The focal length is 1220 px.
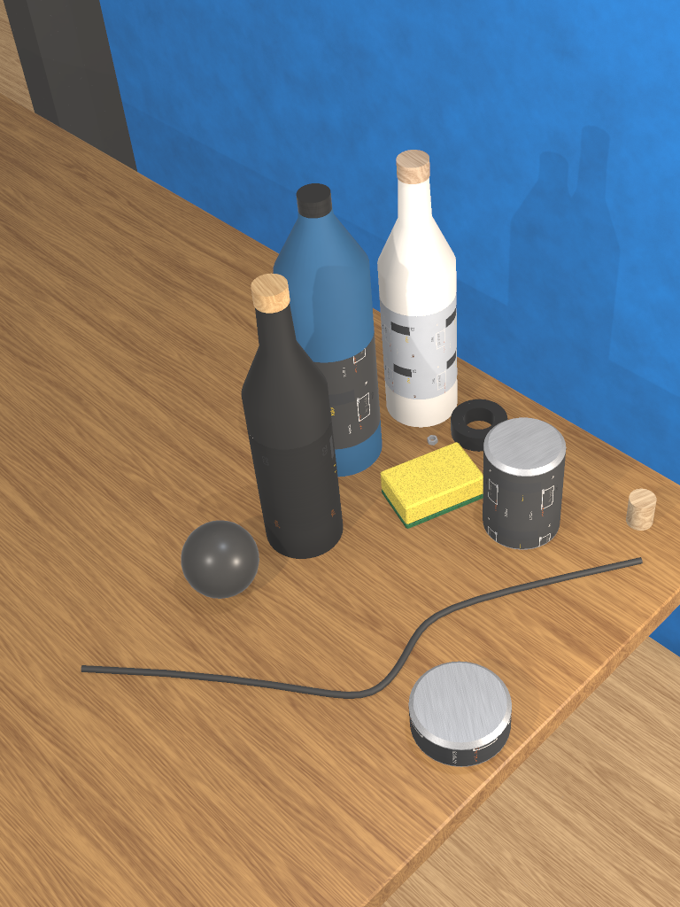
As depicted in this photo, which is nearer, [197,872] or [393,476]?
[197,872]

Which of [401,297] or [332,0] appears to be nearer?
[401,297]

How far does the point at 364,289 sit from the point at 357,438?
17.4cm

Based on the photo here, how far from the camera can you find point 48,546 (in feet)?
3.974

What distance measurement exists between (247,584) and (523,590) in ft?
0.833

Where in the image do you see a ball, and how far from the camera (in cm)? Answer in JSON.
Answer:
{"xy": [220, 559], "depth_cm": 109.9}

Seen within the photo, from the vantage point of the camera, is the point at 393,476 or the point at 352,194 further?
the point at 352,194

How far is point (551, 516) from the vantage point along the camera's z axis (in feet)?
3.732

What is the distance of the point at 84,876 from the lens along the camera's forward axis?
96.5cm

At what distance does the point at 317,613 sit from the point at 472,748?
21.2 cm

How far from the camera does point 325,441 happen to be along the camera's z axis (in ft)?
3.564

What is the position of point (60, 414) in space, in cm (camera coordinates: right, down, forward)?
(-30.7, -4.3, 134.5)

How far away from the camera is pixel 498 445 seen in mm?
1108

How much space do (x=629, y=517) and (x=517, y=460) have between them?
0.148 m

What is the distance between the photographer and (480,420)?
1.288 m

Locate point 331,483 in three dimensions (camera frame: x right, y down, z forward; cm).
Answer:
(-0.8, 2.7, 112.8)

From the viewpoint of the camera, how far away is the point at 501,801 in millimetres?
1780

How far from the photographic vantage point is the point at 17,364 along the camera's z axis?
141.0 centimetres
